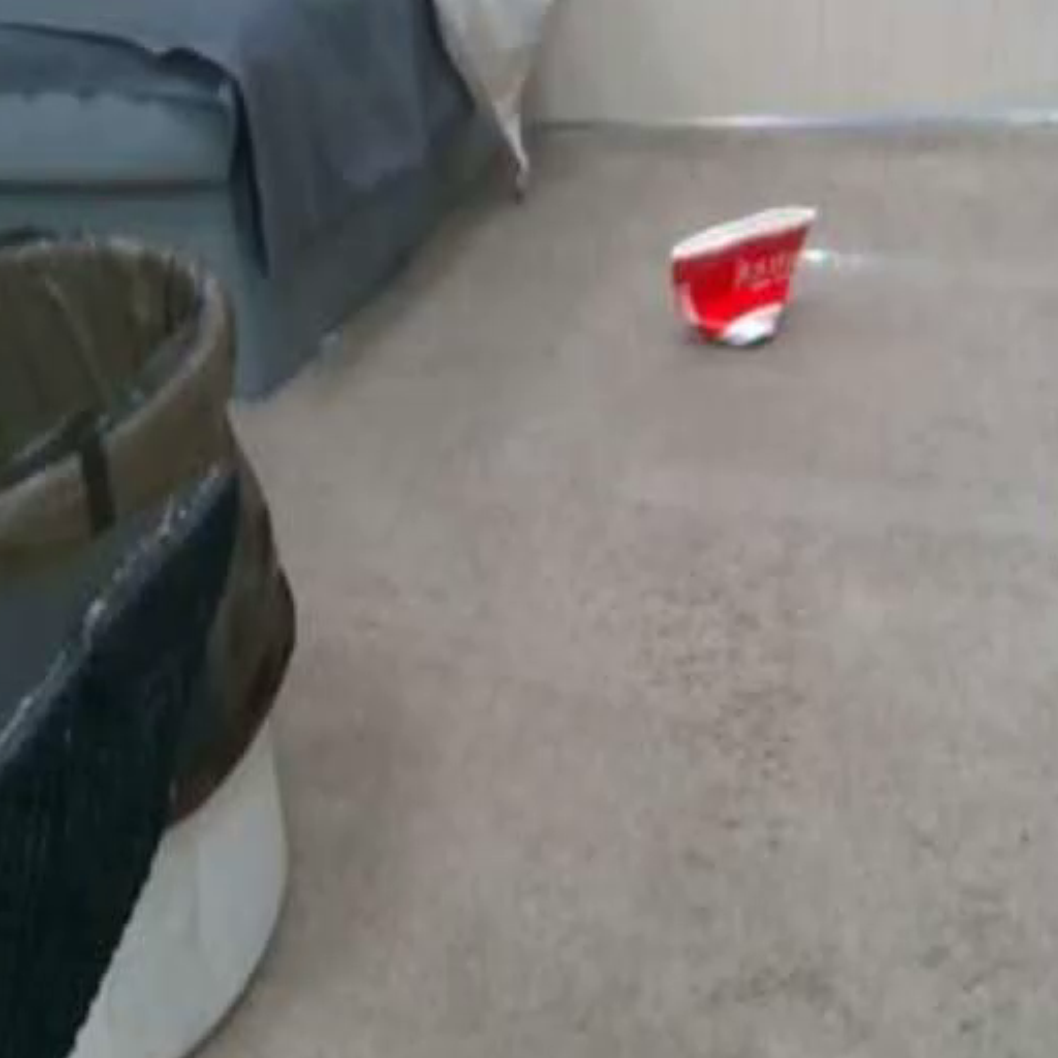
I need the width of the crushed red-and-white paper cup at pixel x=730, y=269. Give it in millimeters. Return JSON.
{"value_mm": 117}
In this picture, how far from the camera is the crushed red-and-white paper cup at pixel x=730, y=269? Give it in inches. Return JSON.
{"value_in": 37.4}
